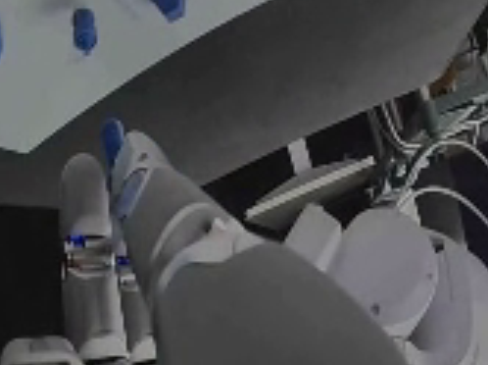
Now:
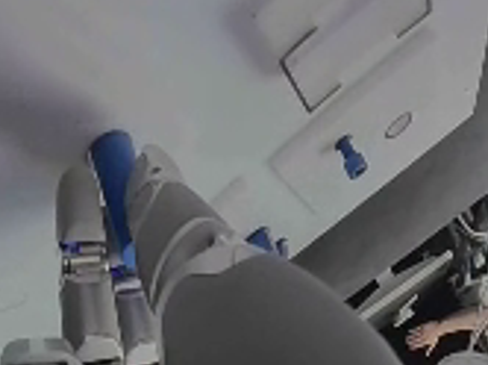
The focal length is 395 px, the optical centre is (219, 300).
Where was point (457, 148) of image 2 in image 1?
out of view
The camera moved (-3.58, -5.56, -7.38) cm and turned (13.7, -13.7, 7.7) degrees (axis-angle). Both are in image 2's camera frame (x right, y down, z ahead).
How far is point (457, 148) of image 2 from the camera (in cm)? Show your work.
Same point in image 1: out of view, so can't triangulate
Depth by eye: about 36.5 cm
